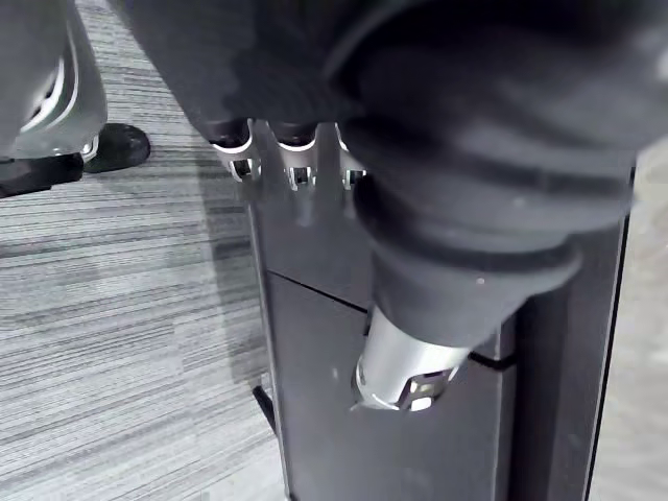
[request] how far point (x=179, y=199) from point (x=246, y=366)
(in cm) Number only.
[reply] 36.2
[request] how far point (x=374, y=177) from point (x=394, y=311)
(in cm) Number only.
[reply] 4.2
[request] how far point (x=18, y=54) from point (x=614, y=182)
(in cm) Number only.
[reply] 16.9
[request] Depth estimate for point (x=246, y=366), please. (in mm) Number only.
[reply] 678
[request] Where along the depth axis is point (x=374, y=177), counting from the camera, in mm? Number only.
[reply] 66
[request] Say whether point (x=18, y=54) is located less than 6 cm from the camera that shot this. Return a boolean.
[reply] false
